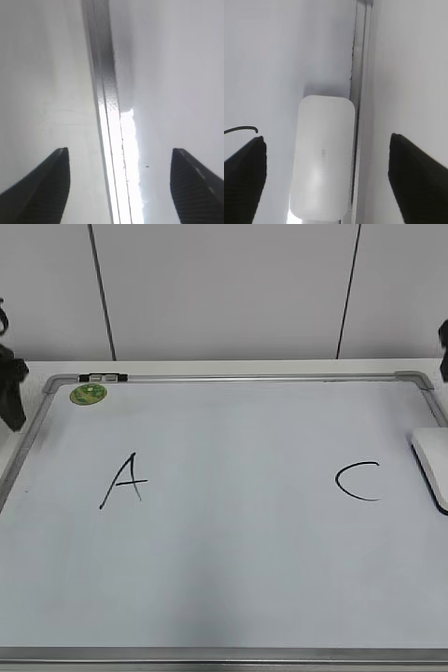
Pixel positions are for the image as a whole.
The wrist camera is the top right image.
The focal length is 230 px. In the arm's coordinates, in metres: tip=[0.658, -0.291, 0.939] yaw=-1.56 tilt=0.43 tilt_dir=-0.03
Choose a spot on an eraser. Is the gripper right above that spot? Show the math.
Eraser: pixel (327, 138)
Going straight down, the gripper lands at: (322, 125)
Offset right in the image ≈ 0.006 m
Offset up in the image ≈ -0.014 m
Image right, in the arm's axes = (cos(yaw), sin(yaw)) = (cos(-1.56), sin(-1.56)) = (0.011, -1.000)
Image up, in the arm's axes = (-sin(yaw), cos(yaw)) = (1.000, 0.011)
Move = offset right × image right + offset up × image up = 0.006 × (0.011, -1.000) + (-0.014) × (1.000, 0.011) = (-0.014, -0.006) m
New position = tip + move = (0.658, -0.291) + (-0.014, -0.006) = (0.644, -0.297) m
Length of the move = √((-0.014)² + (-0.006)²) = 0.015 m
Lined up (within 0.02 m)? 0.015 < 0.02, so yes
